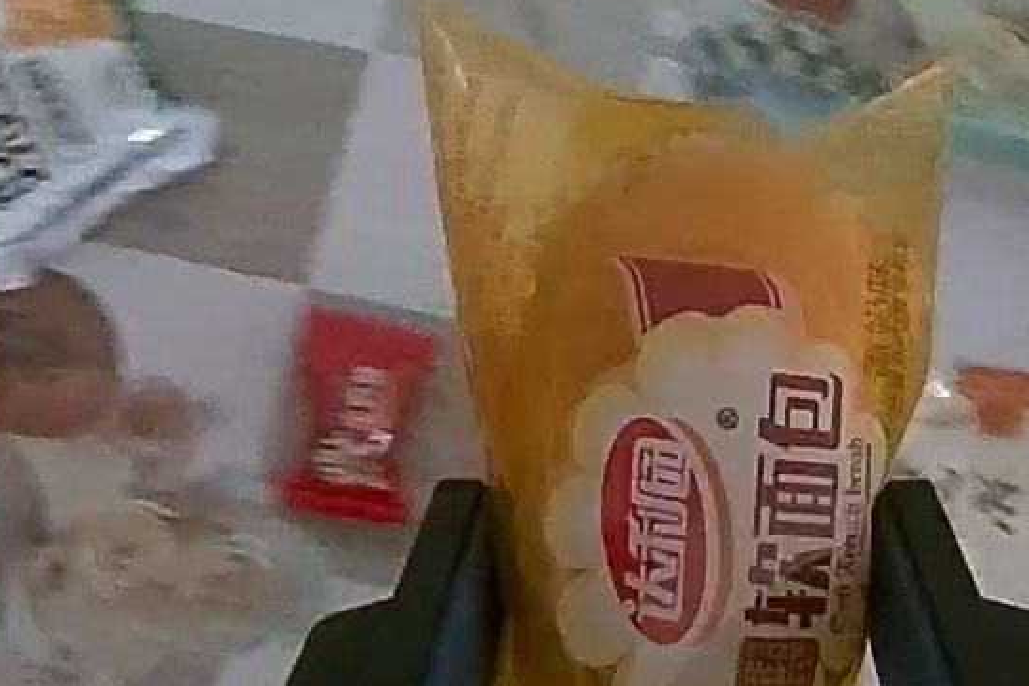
> Cutting a strip off one side of this photo to lose the small red candy packet seen at (365, 369) but keep the yellow bread packet seen at (693, 300), which side should I cut, right or left?
A. left B. right
A
> Would the small red candy packet seen at (365, 369) lead if the small red candy packet seen at (365, 369) and the yellow bread packet seen at (693, 300) got reeled in toward the camera together?
A. no B. yes
A
> Viewed from the camera, which direction does the yellow bread packet seen at (693, 300) move if it trades places with the small red candy packet seen at (365, 369): right or left?
A. right B. left
B
